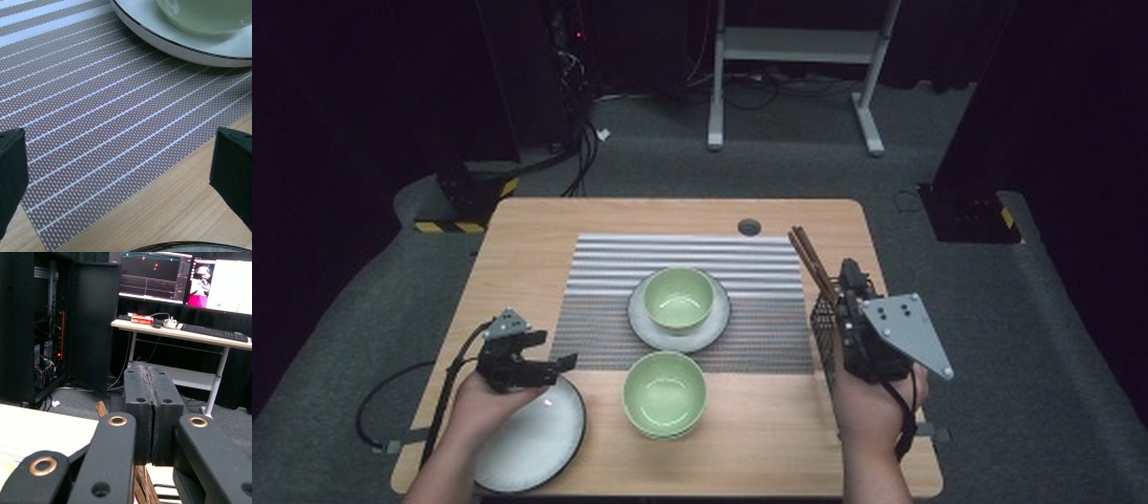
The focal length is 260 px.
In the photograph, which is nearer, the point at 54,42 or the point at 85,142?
the point at 85,142

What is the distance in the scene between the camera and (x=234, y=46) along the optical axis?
24.8 centimetres

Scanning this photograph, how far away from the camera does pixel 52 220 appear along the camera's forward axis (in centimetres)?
13.6

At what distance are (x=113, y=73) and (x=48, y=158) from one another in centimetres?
8.8

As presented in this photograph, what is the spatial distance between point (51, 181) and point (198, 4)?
167 millimetres

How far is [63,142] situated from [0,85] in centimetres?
6.4

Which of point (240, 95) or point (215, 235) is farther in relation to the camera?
point (240, 95)

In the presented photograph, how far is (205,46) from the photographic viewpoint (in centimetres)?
23.9

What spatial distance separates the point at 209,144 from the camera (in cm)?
19.0

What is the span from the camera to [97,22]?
23.7 centimetres

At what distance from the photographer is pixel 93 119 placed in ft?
0.583

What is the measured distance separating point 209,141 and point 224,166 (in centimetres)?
9.9

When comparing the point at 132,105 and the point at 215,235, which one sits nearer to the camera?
the point at 215,235

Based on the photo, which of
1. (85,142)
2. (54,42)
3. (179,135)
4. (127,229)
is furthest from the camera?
(54,42)

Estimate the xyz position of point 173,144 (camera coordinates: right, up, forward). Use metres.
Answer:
(0.032, -0.013, 0.183)

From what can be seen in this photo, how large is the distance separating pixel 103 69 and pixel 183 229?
0.425 feet

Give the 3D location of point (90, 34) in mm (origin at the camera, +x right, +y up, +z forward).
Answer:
(-32, 80, 225)

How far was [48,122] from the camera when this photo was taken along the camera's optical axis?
0.554ft

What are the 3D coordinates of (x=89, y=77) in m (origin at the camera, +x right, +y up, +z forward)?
(-0.029, 0.038, 0.198)

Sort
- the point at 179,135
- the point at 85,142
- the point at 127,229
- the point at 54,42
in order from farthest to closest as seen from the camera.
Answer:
the point at 54,42 > the point at 179,135 > the point at 85,142 > the point at 127,229

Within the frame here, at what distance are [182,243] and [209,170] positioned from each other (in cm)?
7.8

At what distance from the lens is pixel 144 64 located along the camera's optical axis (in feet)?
0.721

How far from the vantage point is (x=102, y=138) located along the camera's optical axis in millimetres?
172
